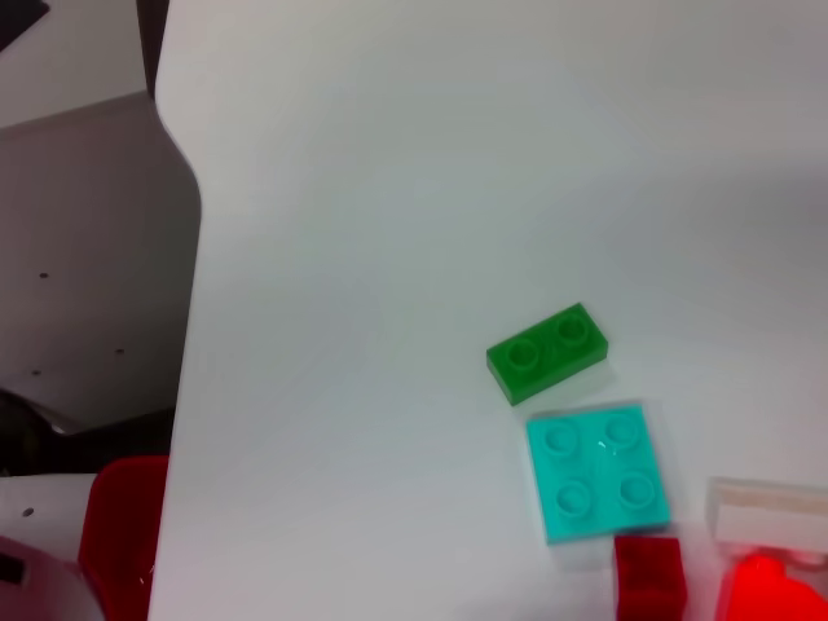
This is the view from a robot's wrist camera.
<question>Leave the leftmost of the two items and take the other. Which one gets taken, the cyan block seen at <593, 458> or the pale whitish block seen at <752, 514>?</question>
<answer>The pale whitish block.</answer>
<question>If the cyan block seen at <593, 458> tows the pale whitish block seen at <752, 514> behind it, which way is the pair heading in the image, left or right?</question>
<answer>Left.</answer>
